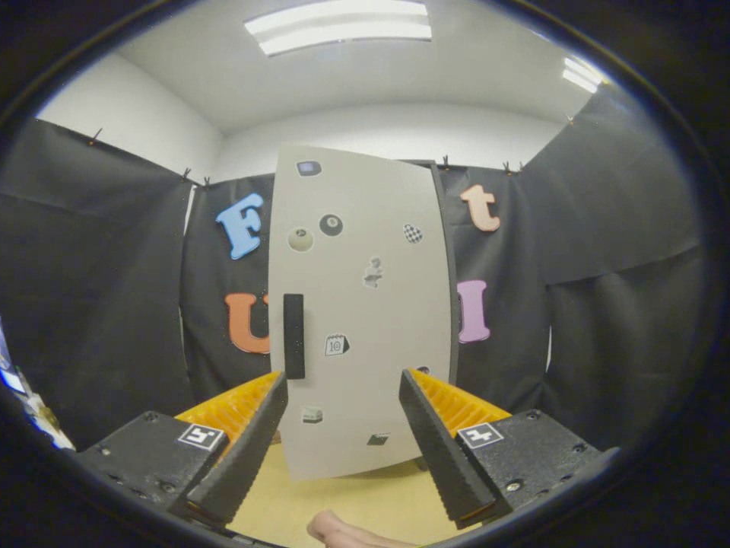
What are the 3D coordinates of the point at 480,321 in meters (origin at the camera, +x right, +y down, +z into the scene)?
(0.516, 0.234, 0.976)

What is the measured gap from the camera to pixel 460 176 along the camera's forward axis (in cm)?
113.1

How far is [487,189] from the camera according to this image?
108.6cm

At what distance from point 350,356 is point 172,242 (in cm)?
109.9

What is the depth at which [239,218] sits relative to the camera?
42.66 inches

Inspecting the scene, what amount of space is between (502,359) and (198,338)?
4.715ft

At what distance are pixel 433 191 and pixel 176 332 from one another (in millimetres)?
1261

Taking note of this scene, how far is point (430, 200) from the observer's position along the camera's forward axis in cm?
57.2

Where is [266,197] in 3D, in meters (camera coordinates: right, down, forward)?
(-0.487, -0.448, 1.110)

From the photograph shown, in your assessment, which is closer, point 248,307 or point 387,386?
point 387,386

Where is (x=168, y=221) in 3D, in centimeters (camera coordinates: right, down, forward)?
(-96.4, -31.2, 89.7)

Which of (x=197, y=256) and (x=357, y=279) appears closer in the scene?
(x=357, y=279)

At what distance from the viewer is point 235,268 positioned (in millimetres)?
1032

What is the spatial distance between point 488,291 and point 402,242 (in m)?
0.686

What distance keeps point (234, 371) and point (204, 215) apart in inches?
36.99

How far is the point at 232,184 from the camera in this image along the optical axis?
112.3 centimetres

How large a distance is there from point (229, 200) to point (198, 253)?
0.365 metres

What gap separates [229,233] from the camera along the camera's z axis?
1.067 metres

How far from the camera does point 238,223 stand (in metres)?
1.078

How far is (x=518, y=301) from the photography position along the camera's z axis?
963 mm

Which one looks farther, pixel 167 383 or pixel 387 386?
pixel 167 383
